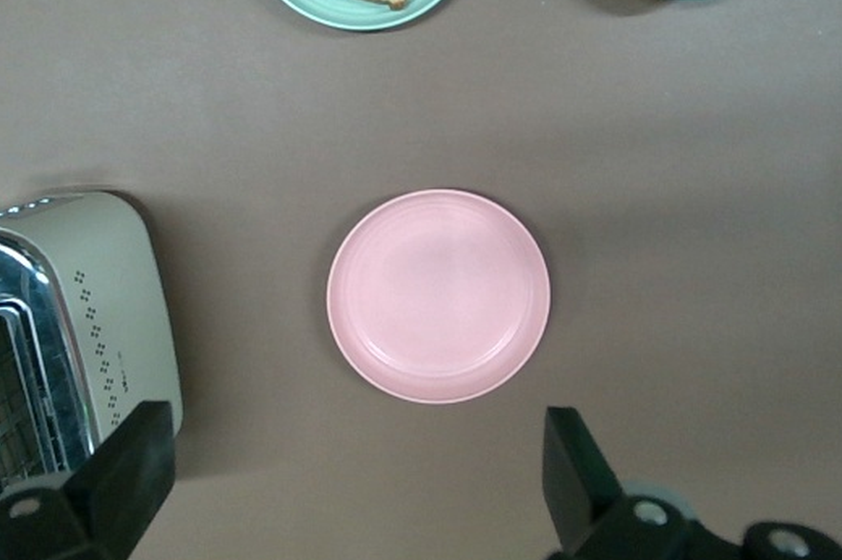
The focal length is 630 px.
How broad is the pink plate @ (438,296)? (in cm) 20.2 centimetres
